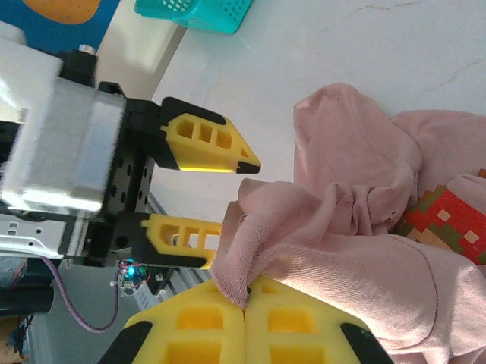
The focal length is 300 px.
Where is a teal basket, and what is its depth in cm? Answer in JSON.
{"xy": [215, 15], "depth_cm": 47.4}
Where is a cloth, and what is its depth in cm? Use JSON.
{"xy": [421, 148], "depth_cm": 25.4}
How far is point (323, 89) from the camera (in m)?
0.33
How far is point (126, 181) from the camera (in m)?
0.17
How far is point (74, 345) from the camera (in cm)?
63.8
